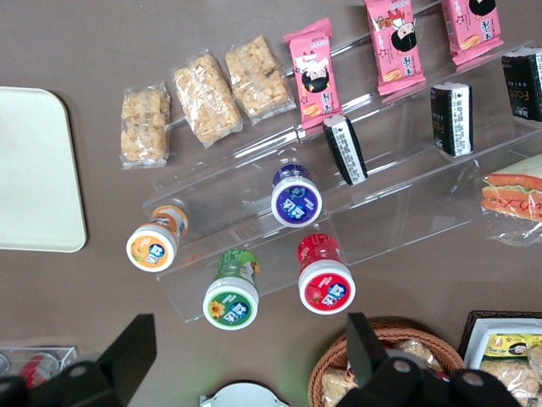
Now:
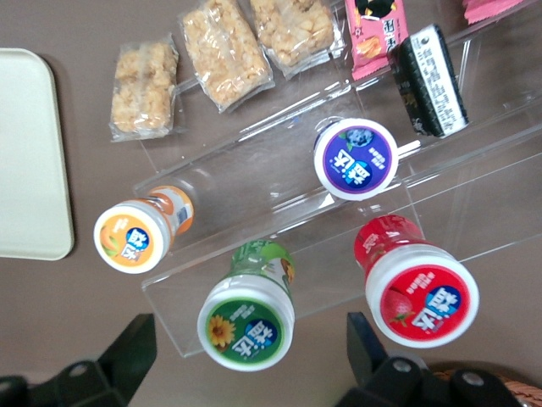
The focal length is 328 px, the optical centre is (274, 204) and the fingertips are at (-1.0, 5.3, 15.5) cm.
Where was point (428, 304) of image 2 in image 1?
[329, 292]
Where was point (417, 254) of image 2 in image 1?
[324, 267]
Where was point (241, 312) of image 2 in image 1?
[228, 298]
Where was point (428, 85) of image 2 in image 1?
[342, 155]
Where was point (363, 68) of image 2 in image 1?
[308, 121]
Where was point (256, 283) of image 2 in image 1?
[236, 282]
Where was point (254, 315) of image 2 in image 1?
[235, 300]
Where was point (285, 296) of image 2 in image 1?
[253, 288]
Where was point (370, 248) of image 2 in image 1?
[304, 257]
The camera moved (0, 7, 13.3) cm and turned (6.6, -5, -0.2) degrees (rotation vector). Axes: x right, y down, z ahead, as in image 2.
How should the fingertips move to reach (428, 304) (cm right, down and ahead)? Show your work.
Match in image 1: (329, 292)
Lens distortion: small
Corrected for the turn = (329, 292) rotated by (-6.6, 5, 0.2) degrees = (361, 336)
Shift in x = 361 - 428 = -67 px
Pixels from centre = 361 - 274 = 87 px
Depth = (focal length · move right - pixels from centre · move ahead) / shift = (328 · 0 - 87 · 13.3) / (-67) = (0 - 1157.1) / (-67) = -1157.1 / (-67) = 17.3 cm
Right of the camera = (x - centre x) · depth / focal length = (428 - 274) · 17.3 / 328 = 8.1 cm
Down from the camera = (y - centre y) · depth / focal length = (304 - 204) · 17.3 / 328 = 5.3 cm
From the fingertips = (right, down, depth) - fingertips = (8.1, 5.3, 17.3) - (-1.0, 5.3, 15.5) = (9.1, 0.0, 1.8) cm
Would the fingertips close on that exact spot? no
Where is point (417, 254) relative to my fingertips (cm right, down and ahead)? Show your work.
Match in image 1: (324, 267)
Lens distortion: small
Corrected for the turn = (324, 267) rotated by (-6.6, 5, 0.2) degrees = (355, 309)
Shift in x = 355 - 417 = -62 px
Pixels from centre = 355 - 274 = 81 px
Depth = (focal length · move right - pixels from centre · move ahead) / shift = (328 · 0 - 81 · 13.3) / (-62) = (0 - 1077.3) / (-62) = -1077.3 / (-62) = 17.4 cm
Right of the camera = (x - centre x) · depth / focal length = (417 - 274) · 17.4 / 328 = 7.6 cm
Down from the camera = (y - centre y) · depth / focal length = (254 - 204) · 17.4 / 328 = 2.7 cm
From the fingertips = (right, down, depth) - fingertips = (7.6, 2.7, 17.4) - (-1.0, 5.3, 15.5) = (8.6, -2.6, 1.9) cm
Would the fingertips close on that exact spot? no
